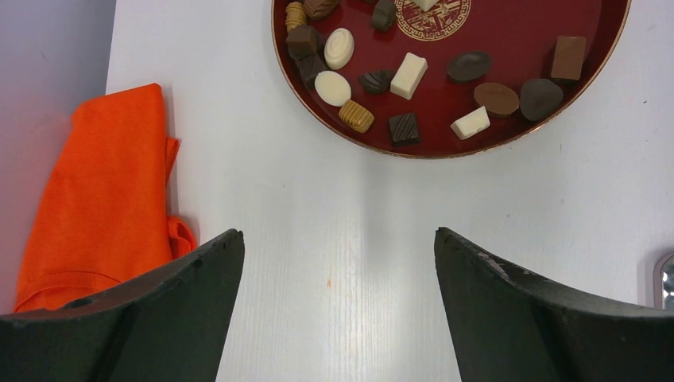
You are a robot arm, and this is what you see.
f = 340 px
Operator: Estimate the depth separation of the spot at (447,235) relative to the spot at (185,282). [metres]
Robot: 0.039 meters
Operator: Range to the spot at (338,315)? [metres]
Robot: 0.309 meters
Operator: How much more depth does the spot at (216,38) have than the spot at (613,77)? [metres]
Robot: 0.091 meters
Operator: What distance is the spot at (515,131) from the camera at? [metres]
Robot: 0.280 meters
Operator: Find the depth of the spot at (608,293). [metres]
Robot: 0.265 meters
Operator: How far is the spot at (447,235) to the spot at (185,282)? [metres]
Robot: 0.092 meters
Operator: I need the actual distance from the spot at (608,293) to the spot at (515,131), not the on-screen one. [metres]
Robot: 0.145 meters
